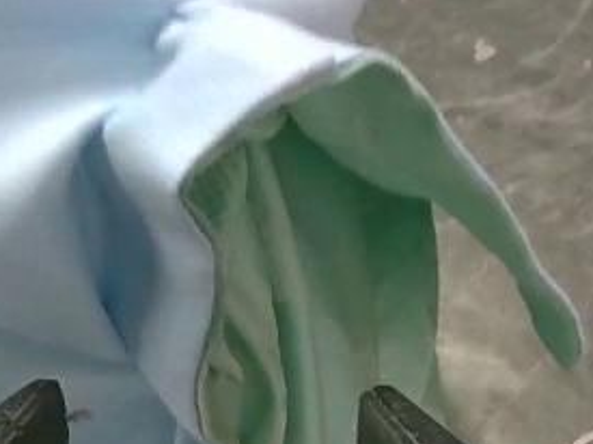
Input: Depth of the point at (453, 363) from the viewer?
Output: Close to 37.3 cm.
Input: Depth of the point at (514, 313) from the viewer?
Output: Close to 38.1 cm.
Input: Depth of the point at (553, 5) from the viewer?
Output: Close to 47.3 cm.
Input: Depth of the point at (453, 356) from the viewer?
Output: Close to 37.5 cm.
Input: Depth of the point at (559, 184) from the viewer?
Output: Close to 41.1 cm.
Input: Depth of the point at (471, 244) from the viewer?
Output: Close to 40.3 cm.
